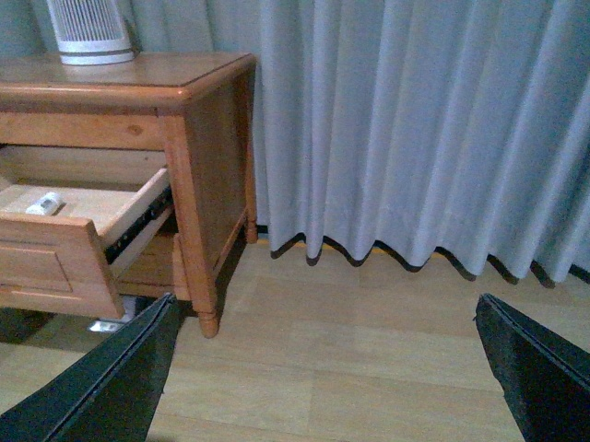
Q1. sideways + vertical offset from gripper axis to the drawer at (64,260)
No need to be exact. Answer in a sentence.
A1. In the end effector's frame, pointing the fingers straight at the drawer at (64,260) calls for a shift of 10 inches to the left and 6 inches down.

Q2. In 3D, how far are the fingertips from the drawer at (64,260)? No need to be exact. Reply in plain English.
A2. Straight-line range from the fingertips to the drawer at (64,260): 15 inches.

